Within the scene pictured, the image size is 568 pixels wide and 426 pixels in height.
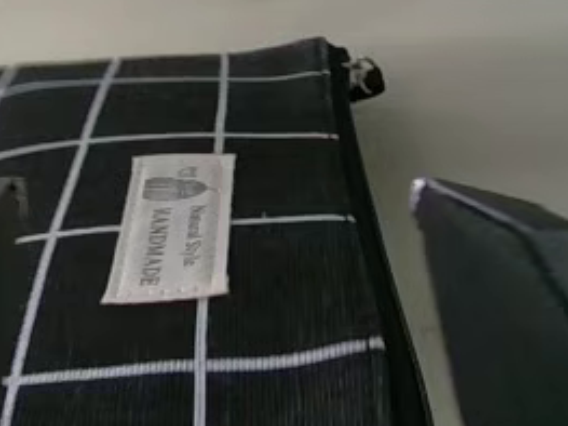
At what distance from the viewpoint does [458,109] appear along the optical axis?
27.6cm

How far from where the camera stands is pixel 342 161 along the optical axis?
0.768ft

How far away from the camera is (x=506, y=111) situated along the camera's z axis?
0.896 feet

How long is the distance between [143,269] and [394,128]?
0.10 m

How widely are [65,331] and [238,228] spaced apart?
5.0 cm

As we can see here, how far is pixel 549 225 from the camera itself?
86 mm

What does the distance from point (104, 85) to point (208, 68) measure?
35mm

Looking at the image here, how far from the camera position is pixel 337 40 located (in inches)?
12.72

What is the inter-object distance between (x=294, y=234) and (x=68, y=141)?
0.08 m

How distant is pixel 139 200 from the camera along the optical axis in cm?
22.4

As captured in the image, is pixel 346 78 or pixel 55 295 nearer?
pixel 55 295

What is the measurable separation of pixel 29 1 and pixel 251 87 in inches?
7.43

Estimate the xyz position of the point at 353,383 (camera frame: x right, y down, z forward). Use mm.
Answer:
(13, 33, 171)

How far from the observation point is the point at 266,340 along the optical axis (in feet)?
0.59

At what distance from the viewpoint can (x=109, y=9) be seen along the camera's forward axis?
38.1 cm

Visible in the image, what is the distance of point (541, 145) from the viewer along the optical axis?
0.26 meters

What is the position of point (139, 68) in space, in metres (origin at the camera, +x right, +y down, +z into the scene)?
(-0.049, -0.049, 0.286)

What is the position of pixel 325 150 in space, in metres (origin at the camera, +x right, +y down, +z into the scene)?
(0.010, -0.017, 0.239)

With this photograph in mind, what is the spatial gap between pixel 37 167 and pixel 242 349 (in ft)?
0.32
